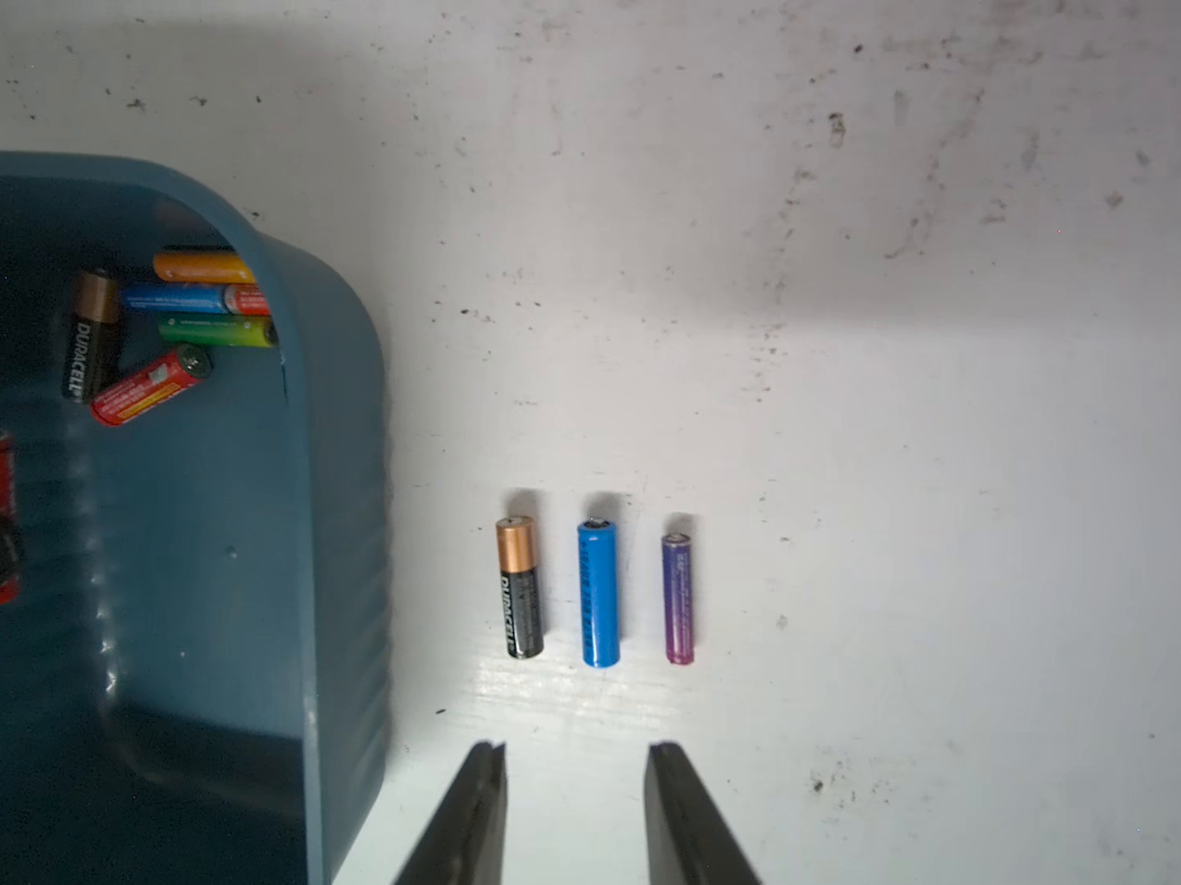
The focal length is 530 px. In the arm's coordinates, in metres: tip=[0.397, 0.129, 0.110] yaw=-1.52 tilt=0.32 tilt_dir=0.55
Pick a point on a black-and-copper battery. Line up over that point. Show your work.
Black-and-copper battery: at (516, 530)
Going straight down, the gripper lands at: (605, 577)
Error right in the picture ≈ -0.031 m
Error up in the picture ≈ 0.015 m
Picture right, in the arm's axes = (cos(yaw), sin(yaw)) = (cos(-1.52), sin(-1.52)) = (0.051, -0.999)
Picture up, in the arm's axes = (-sin(yaw), cos(yaw)) = (0.999, 0.051)
Move = error right · picture right + error up · picture up = -0.031 · (0.051, -0.999) + 0.015 · (0.999, 0.051) = (0.013, 0.032) m
Goal = tip + move = (0.397, 0.129) + (0.013, 0.032) = (0.410, 0.161) m
Length of the move = √(0.013² + 0.032²) = 0.035 m
Lined up already (within 0.02 m)? 0.035 ≥ 0.02, so no
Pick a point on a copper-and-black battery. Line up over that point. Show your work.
Copper-and-black battery: at (90, 363)
Going straight down, the gripper lands at: (605, 577)
Error right in the picture ≈ -0.199 m
Error up in the picture ≈ 0.068 m
Picture right, in the arm's axes = (cos(yaw), sin(yaw)) = (cos(-1.52), sin(-1.52)) = (0.051, -0.999)
Picture up, in the arm's axes = (-sin(yaw), cos(yaw)) = (0.999, 0.051)
Move = error right · picture right + error up · picture up = -0.199 · (0.051, -0.999) + 0.068 · (0.999, 0.051) = (0.058, 0.202) m
Goal = tip + move = (0.397, 0.129) + (0.058, 0.202) = (0.455, 0.331) m
Length of the move = √(0.058² + 0.202²) = 0.210 m
Lined up already (within 0.02 m)? 0.210 ≥ 0.02, so no
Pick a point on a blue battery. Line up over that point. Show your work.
Blue battery: at (595, 534)
Going straight down, the gripper lands at: (605, 577)
Error right in the picture ≈ -0.004 m
Error up in the picture ≈ 0.014 m
Picture right, in the arm's axes = (cos(yaw), sin(yaw)) = (cos(-1.52), sin(-1.52)) = (0.051, -0.999)
Picture up, in the arm's axes = (-sin(yaw), cos(yaw)) = (0.999, 0.051)
Move = error right · picture right + error up · picture up = -0.004 · (0.051, -0.999) + 0.014 · (0.999, 0.051) = (0.014, 0.005) m
Goal = tip + move = (0.397, 0.129) + (0.014, 0.005) = (0.411, 0.134) m
Length of the move = √(0.014² + 0.005²) = 0.015 m
Lined up already (within 0.02 m)? 0.015 < 0.02, so yes
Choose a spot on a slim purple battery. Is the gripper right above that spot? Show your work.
Slim purple battery: at (674, 543)
Going straight down, the gripper lands at: (605, 577)
Error right in the picture ≈ 0.023 m
Error up in the picture ≈ 0.012 m
Picture right, in the arm's axes = (cos(yaw), sin(yaw)) = (cos(-1.52), sin(-1.52)) = (0.051, -0.999)
Picture up, in the arm's axes = (-sin(yaw), cos(yaw)) = (0.999, 0.051)
Move = error right · picture right + error up · picture up = 0.023 · (0.051, -0.999) + 0.012 · (0.999, 0.051) = (0.013, -0.022) m
Goal = tip + move = (0.397, 0.129) + (0.013, -0.022) = (0.410, 0.107) m
Length of the move = √(0.013² + (-0.022)²) = 0.026 m
Lined up (within 0.02 m)? 0.026 ≥ 0.02, so no
